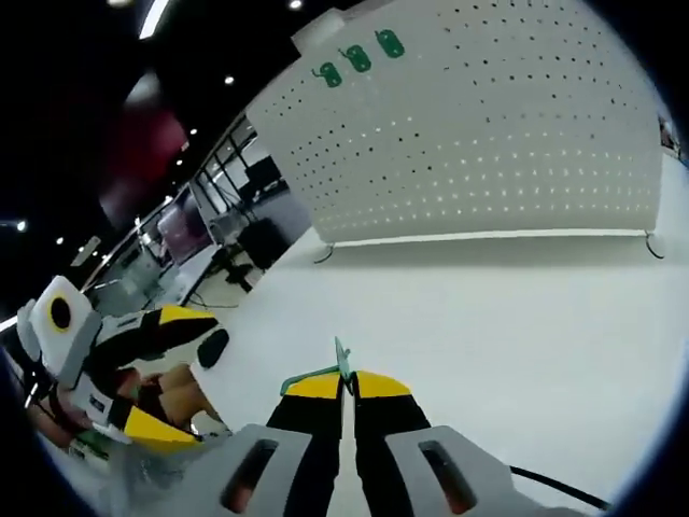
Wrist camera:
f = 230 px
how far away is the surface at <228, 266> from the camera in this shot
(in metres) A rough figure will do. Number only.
0.81
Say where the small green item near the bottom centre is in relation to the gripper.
It is between the tips of the gripper's two fingers.
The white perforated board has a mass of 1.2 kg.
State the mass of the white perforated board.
The white perforated board has a mass of 1.2 kg.
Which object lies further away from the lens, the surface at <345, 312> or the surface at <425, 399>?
surface at <345, 312>
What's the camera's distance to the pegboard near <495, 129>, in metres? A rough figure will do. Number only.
0.20
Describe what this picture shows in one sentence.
A wide-angle wrist camera view shows a gripper with yellow-tipped fingers holding a small green item over a white table, with a white perforated board behind it and another robotic gripper and an office-like room to the left.
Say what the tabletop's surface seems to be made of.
It looks like a smooth white laminate or painted board, though the exact material can't be confirmed.
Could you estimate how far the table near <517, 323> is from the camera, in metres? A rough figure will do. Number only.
0.19
